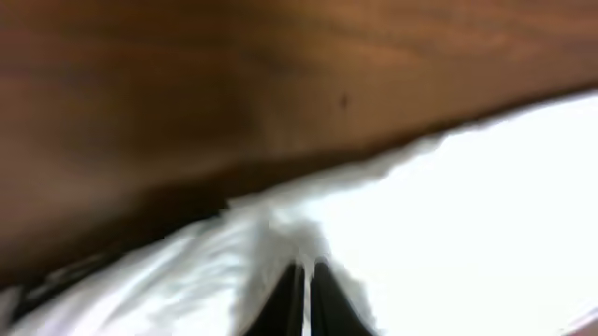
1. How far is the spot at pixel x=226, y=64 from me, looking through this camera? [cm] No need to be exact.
About 15 cm.
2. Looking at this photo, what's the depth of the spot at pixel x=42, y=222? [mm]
About 135 mm.
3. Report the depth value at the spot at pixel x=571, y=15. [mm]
About 221 mm.
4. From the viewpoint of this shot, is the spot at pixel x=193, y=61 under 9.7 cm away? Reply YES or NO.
NO.
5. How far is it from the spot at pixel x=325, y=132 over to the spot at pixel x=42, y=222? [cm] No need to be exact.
About 14 cm.
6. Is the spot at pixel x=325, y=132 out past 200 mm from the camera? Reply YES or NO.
NO.
